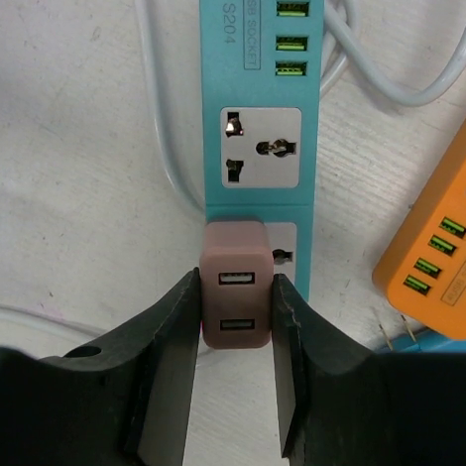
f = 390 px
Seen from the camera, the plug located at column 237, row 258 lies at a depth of 13.3 centimetres.
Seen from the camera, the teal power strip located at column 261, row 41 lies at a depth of 15.2 centimetres.
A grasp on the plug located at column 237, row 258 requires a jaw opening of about 2.4 centimetres.
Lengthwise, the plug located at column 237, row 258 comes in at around 4.9 centimetres.
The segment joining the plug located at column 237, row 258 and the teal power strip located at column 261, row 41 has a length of 8.7 centimetres.
